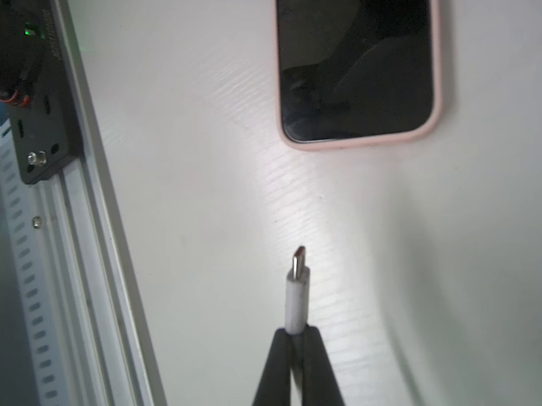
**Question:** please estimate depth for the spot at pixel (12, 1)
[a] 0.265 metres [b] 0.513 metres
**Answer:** a

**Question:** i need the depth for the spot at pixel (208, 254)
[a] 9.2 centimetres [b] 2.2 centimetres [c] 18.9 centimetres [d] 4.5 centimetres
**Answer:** c

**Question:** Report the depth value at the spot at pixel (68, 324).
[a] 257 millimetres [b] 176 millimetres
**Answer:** a

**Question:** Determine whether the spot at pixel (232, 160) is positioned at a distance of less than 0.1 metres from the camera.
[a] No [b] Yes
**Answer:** a

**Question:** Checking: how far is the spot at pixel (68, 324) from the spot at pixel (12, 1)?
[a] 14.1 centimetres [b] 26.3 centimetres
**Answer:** b

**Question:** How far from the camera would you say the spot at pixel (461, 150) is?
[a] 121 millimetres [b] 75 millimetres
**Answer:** a

